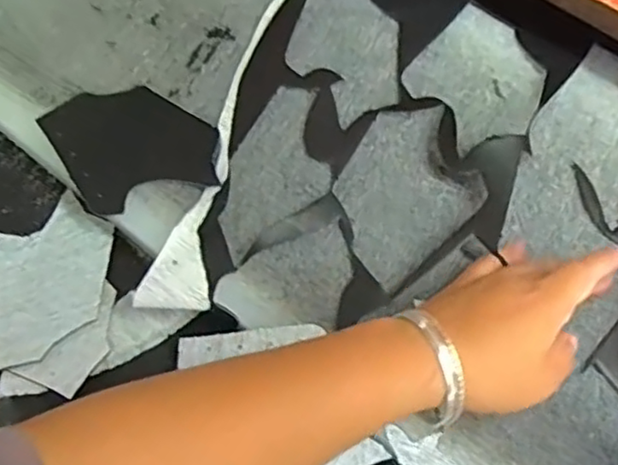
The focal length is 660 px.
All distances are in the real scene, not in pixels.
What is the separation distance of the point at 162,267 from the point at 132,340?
5.7 centimetres

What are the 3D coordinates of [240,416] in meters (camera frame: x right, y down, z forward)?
(-0.033, 0.087, 0.311)

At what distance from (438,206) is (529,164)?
0.247ft

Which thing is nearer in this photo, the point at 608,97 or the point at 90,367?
the point at 90,367

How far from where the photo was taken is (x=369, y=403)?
1.084 feet

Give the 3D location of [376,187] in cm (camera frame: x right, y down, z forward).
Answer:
(4.9, -3.2, 47.6)

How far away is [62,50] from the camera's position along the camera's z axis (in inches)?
19.72

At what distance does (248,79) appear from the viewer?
0.505 meters

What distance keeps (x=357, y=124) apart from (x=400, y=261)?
0.361 ft

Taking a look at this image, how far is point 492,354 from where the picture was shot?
357 millimetres

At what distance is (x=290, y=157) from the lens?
0.483m

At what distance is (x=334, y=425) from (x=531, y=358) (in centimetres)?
11.6

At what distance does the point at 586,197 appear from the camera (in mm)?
475

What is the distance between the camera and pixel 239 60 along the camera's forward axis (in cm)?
51.2

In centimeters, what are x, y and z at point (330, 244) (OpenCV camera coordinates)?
(1.5, 0.9, 46.0)

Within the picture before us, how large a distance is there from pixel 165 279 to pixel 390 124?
0.658 feet

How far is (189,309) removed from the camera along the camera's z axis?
0.446 meters

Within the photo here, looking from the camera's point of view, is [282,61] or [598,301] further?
[282,61]

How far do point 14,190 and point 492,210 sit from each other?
0.356 m

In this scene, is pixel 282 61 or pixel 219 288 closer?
pixel 219 288

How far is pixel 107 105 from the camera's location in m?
0.491
